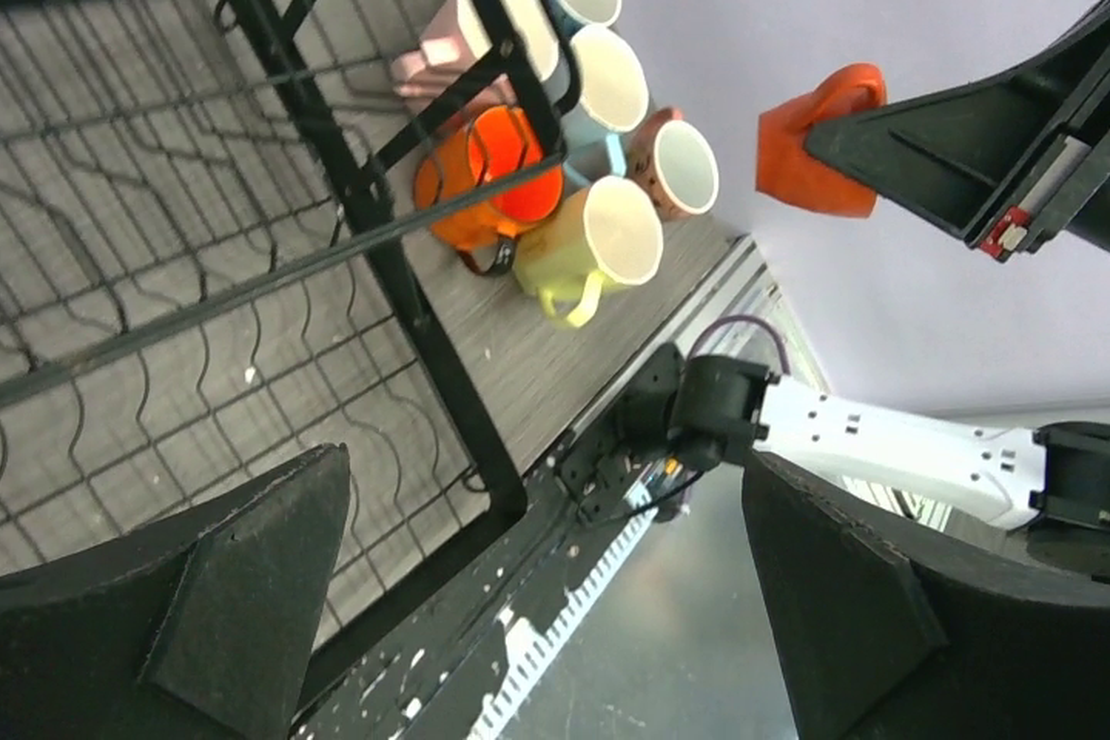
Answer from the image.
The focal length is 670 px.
The orange cup at 489,150 is at a depth of 0.472 meters.
From where the picture was taken, the yellow mug is about 0.484 meters away.
A gripper closing on the yellow mug needs an opening of about 0.075 meters.
Lengthwise, the yellow mug comes in at around 0.120 meters.
The distance from the orange cup at 489,150 to the yellow mug at 589,255 is 0.103 meters.
